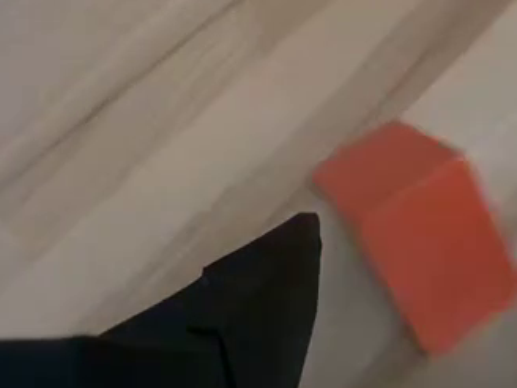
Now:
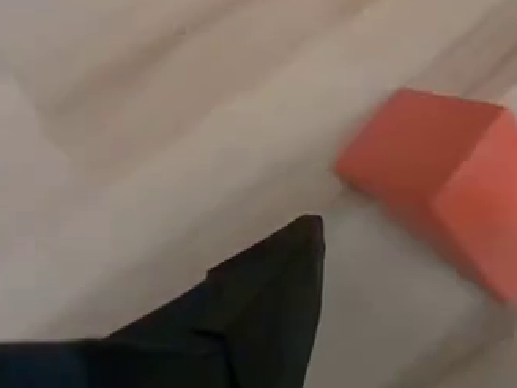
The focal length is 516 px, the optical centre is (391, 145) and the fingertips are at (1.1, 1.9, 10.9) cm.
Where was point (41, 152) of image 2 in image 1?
out of view
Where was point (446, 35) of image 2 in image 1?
[359, 53]
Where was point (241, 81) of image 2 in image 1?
[171, 128]
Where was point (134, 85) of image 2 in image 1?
[68, 150]
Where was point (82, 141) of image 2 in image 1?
[21, 211]
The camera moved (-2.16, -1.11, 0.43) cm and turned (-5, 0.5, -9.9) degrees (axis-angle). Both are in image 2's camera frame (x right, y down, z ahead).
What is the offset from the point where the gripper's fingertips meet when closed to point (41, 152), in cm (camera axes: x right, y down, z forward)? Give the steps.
In image 1: out of view, so can't triangulate
Depth by eye ≈ 13.6 cm
Right of the camera = (x − centre x) × depth / focal length = (41 − 391) × 13.6 / 516 = -9.2 cm
Down from the camera = (y − centre y) × depth / focal length = (152 − 145) × 13.6 / 516 = 0.2 cm
From the fingertips = (right, down, depth) − fingertips = (-9.2, 0.2, 13.6) − (1.1, 1.9, 10.9) = (-10.3, -1.7, 2.7) cm
Between the fingers? no
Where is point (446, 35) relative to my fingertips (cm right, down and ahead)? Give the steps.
In image 1: (359, 53)
Lens distortion: small
With the camera's turn undone = (359, 53) rotated by (5, -0.5, 9.9) degrees = (374, 1)
Disparity in x = 374 − 446 = -72 px
Pixels from centre = 374 − 391 = -17 px
Depth = (focal length × move right − pixels from centre × move ahead) / disparity = (516 × (-2.16) − (-17) × 0.43) / (-72) = (-1114.56 − (-7.31)) / (-72) = -1107.25 / (-72) = 15.4 cm
Right of the camera = (x − centre x) × depth / focal length = (446 − 391) × 15.4 / 516 = 1.6 cm
Down from the camera = (y − centre y) × depth / focal length = (35 − 145) × 15.4 / 516 = -3.3 cm
From the fingertips = (right, down, depth) − fingertips = (1.6, -3.3, 15.4) − (1.1, 1.9, 10.9) = (0.5, -5.2, 4.5) cm
Between the fingers? no
